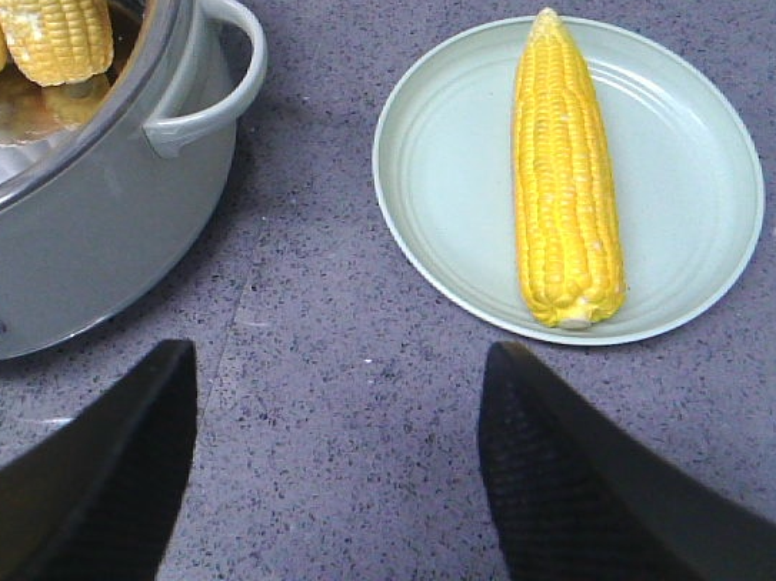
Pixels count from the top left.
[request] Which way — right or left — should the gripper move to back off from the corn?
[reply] Left.
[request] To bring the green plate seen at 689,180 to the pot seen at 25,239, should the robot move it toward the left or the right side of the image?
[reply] Left.
